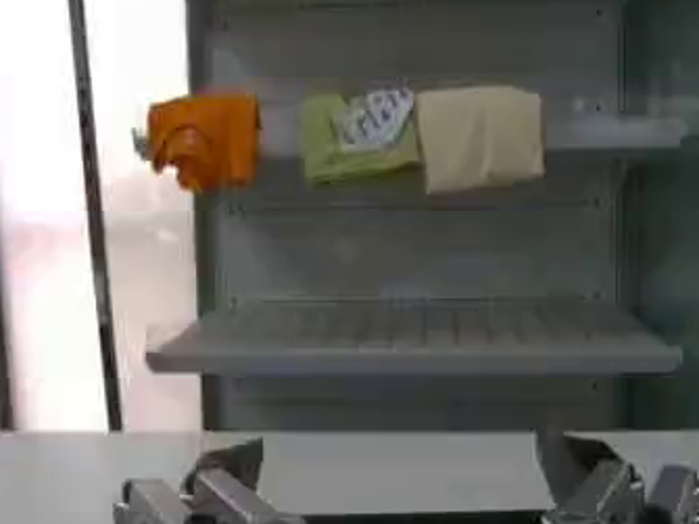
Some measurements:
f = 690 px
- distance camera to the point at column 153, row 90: 174.1 centimetres
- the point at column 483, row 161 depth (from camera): 108.6 centimetres
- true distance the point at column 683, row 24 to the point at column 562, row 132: 28.8 centimetres
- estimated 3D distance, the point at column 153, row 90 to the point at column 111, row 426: 93.4 centimetres
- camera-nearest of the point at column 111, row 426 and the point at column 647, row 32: the point at column 111, row 426
